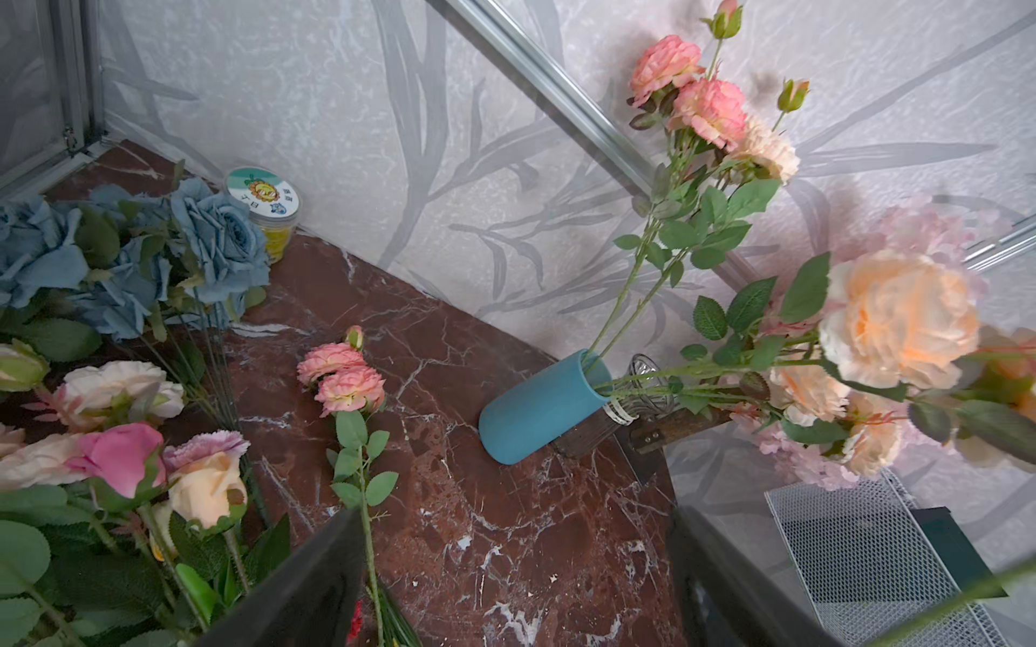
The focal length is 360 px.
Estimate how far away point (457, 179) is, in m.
0.55
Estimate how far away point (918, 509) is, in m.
0.57
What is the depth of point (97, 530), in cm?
27.7
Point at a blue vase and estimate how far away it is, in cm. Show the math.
Pixel: (542, 407)
Opposite edges: (483, 445), (606, 367)
Span in the image = sqrt((606 - 483)^2 + (445 - 367)^2) = 146 px
Real span ≈ 21.9 cm
Depth = focal length * real span / span in the image = 360 * 21.9 / 146 = 54.0 cm
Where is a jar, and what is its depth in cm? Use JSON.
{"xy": [264, 202], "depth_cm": 44.6}
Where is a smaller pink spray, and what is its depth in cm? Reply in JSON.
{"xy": [712, 108], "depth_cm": 35.4}
